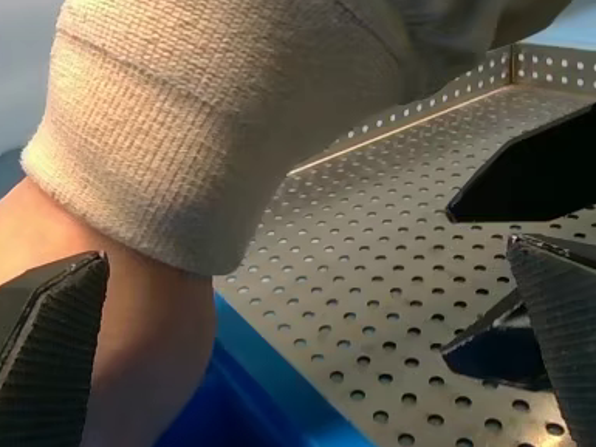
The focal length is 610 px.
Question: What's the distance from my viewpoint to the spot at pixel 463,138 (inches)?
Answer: 22.1

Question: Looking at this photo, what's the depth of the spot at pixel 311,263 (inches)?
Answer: 16.4

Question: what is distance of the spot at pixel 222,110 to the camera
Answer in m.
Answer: 0.113

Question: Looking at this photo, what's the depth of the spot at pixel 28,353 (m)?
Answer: 0.073

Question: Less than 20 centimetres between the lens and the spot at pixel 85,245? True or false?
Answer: true

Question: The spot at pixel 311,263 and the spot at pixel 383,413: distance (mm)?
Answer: 133

